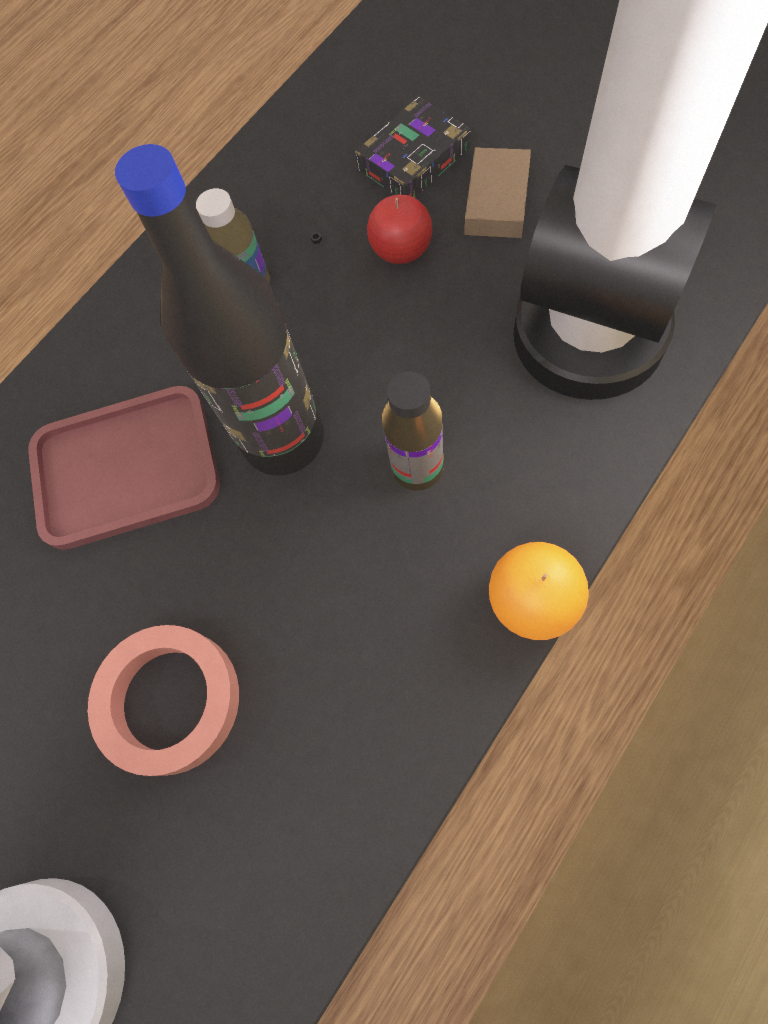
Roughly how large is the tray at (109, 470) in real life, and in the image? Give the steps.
Physical size ≈ 16.3 cm
Opposite edges: (33, 493), (210, 441)
Size in pixels = √((210 − 33)² + (493 − 441)²) = 184 px
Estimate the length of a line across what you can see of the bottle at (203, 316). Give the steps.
Physical size ≈ 7.3 cm
Opposite edges: (168, 340), (264, 277)
Size in pixels = √((264 − 168)² + (340 − 277)²) = 115 px
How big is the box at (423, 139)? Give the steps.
Physical size ≈ 9.8 cm
Opposite edges: (377, 181), (449, 116)
Size in pixels = √((449 − 377)² + (181 − 116)²) = 97 px
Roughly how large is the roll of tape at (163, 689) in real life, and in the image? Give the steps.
Physical size ≈ 11.1 cm
Opposite edges: (163, 625), (163, 775)
Size in pixels = 775 − 625 = 150 px
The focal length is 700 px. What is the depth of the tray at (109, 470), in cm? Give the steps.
Depth = focal length × physical size / size in pixels = 700 × 16.3 / 184 = 62.0 cm
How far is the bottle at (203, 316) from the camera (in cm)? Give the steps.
Depth = focal length × physical size / size in pixels = 700 × 7.3 / 115 = 44.4 cm
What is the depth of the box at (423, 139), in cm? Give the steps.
Depth = focal length × physical size / size in pixels = 700 × 9.8 / 97 = 70.7 cm
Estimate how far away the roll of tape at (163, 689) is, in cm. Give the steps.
Depth = focal length × physical size / size in pixels = 700 × 11.1 / 150 = 51.8 cm
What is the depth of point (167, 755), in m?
0.520
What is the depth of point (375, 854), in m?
0.506
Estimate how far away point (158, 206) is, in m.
0.354
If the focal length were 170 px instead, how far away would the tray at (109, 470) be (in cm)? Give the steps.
Depth = focal length × physical size / size in pixels = 170 × 16.3 / 184 = 15.1 cm
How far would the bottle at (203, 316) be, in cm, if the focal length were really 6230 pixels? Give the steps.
Depth = focal length × physical size / size in pixels = 6230 × 7.3 / 115 = 395.5 cm
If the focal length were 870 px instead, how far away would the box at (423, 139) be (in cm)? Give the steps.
Depth = focal length × physical size / size in pixels = 870 × 9.8 / 97 = 87.9 cm
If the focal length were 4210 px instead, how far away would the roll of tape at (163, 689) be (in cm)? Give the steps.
Depth = focal length × physical size / size in pixels = 4210 × 11.1 / 150 = 311.5 cm
